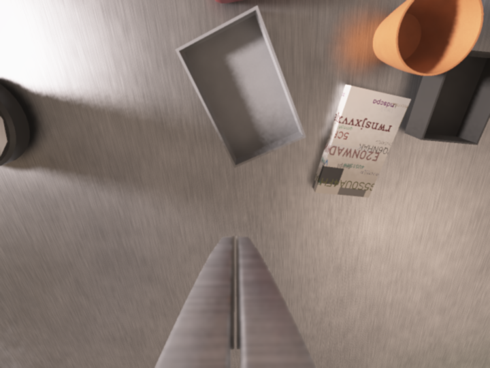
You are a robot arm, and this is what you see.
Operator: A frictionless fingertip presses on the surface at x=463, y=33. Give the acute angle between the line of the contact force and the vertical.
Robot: Around 84°.
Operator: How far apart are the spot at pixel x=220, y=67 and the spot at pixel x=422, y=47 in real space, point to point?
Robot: Around 17.0 cm.
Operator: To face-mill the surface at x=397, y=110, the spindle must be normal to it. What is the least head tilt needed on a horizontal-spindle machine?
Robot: Around 77°.
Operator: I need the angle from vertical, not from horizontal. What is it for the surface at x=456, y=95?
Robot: Around 90°.
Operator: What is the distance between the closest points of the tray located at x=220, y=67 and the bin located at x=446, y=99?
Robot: Around 10.0 cm.
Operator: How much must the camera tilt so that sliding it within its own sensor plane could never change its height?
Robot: Around 23°.
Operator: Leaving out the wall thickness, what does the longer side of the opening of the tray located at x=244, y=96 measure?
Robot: Around 10.6 cm.
